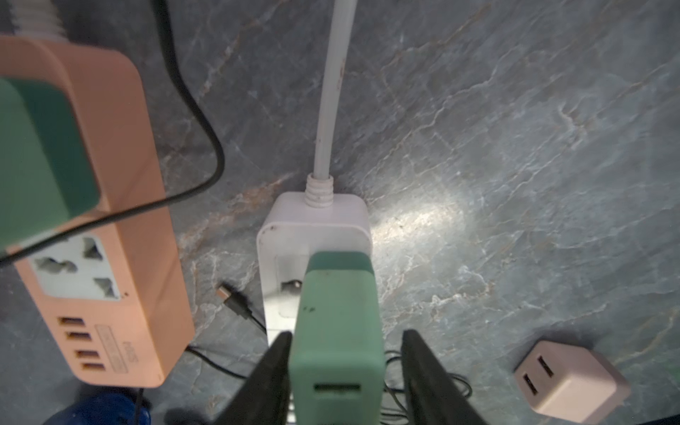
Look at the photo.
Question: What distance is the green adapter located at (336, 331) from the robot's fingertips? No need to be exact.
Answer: 36 mm

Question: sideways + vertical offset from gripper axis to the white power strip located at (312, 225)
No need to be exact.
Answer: 12 mm left, then 40 mm up

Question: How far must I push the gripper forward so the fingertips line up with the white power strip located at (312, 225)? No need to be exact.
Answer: 20 mm

